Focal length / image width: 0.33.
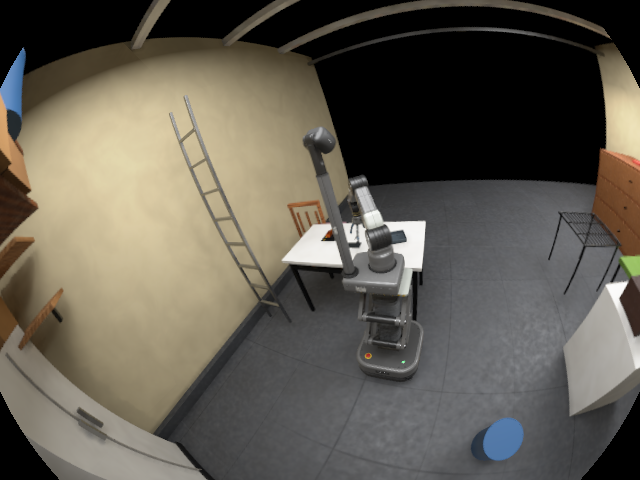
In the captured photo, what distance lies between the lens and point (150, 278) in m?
1.33

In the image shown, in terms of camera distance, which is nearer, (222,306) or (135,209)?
(135,209)

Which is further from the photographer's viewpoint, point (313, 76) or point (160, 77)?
point (313, 76)

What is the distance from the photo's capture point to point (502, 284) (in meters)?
1.57

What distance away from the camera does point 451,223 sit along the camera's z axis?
2.74 metres

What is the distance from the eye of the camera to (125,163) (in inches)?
43.02

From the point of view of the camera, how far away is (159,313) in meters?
1.37

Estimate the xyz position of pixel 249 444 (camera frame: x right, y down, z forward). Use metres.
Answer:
(-0.542, 1.572, 1.037)

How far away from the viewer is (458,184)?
377.9cm

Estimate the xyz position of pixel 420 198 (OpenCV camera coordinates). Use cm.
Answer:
(191.6, -79.1, 371.2)

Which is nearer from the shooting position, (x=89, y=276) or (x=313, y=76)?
(x=89, y=276)

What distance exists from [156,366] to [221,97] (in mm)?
2753

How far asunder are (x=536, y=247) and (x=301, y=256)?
9.418ft

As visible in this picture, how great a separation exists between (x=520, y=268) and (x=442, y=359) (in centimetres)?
143.7

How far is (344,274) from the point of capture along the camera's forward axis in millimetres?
1040

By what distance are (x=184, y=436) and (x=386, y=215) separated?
4078 mm

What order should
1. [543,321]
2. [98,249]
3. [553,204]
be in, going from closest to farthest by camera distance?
[98,249]
[543,321]
[553,204]

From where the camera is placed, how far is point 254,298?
92.41 inches

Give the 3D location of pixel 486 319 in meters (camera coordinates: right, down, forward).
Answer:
(1.458, 0.696, 1.379)

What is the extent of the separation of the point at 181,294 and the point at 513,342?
2.86 meters

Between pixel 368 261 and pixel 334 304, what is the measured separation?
1244mm

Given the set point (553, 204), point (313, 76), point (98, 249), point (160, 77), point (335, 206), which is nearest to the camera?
point (335, 206)

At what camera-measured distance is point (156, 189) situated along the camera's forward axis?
53.82 inches
